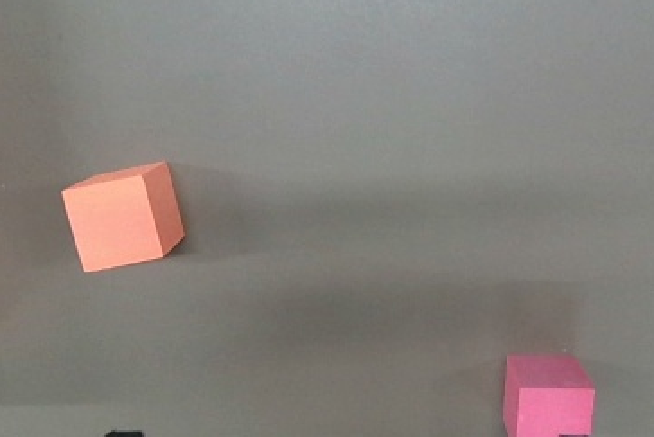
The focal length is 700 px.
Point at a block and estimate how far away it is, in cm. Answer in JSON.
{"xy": [126, 220], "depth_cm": 49.6}
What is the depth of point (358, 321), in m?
0.578
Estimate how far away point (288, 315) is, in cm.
57.6
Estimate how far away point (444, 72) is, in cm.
54.1
